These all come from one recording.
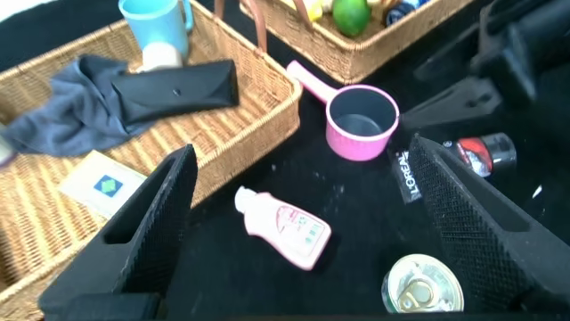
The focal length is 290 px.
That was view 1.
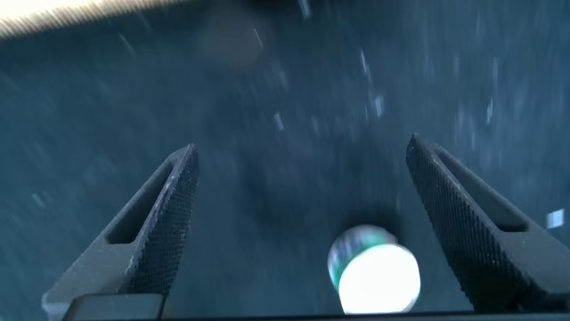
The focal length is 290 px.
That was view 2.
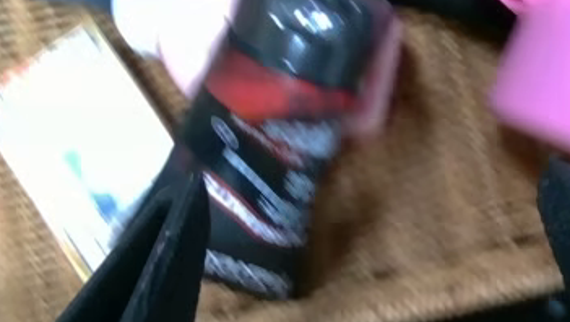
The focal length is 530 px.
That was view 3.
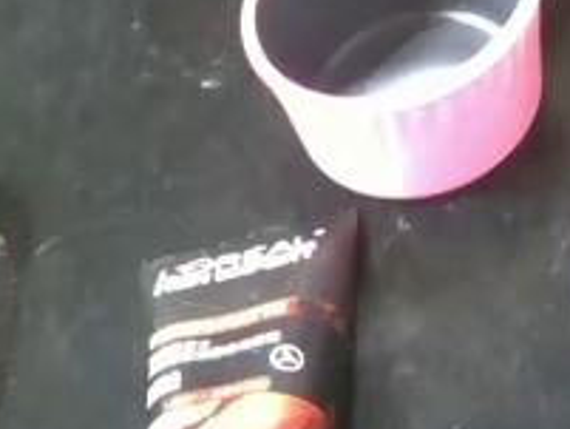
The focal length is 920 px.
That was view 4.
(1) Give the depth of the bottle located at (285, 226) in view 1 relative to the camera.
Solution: 30.4 centimetres
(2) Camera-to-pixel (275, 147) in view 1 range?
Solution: 39.3 centimetres
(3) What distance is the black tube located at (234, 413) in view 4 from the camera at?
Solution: 23.7 centimetres
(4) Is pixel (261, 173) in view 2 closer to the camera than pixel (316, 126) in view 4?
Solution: Yes
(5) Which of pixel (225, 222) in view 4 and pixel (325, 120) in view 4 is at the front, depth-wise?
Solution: Pixel (325, 120) in view 4
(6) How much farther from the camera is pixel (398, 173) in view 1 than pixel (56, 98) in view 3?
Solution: 13.8 centimetres
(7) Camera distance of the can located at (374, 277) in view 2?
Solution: 22.0 centimetres
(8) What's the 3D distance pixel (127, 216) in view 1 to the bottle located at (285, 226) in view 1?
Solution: 23.4 centimetres
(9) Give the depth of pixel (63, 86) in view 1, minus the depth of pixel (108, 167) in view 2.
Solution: 20.8 centimetres
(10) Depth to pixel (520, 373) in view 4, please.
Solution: 25.9 centimetres
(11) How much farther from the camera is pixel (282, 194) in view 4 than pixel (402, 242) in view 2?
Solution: 6.0 centimetres
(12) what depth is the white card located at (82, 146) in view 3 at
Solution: 22.0 centimetres
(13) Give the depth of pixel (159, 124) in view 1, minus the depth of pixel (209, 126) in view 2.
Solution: 21.3 centimetres
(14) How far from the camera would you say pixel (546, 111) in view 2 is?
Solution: 24.7 centimetres
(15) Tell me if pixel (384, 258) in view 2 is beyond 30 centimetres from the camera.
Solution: No
